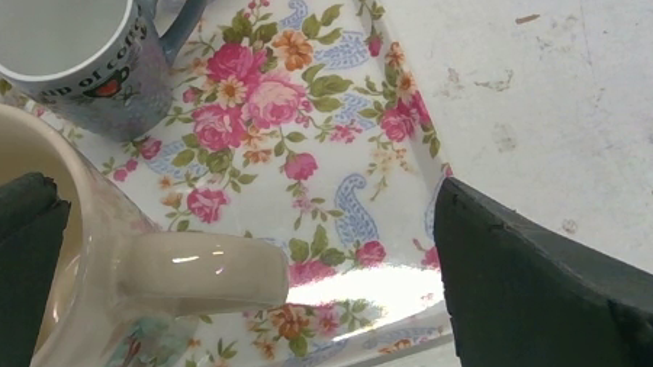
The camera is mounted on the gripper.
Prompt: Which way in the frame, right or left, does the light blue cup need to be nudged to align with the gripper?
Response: Right

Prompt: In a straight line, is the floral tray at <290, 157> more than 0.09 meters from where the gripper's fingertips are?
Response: Yep

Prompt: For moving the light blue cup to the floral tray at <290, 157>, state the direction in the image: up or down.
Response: Down

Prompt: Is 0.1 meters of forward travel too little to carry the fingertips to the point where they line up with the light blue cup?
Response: Yep

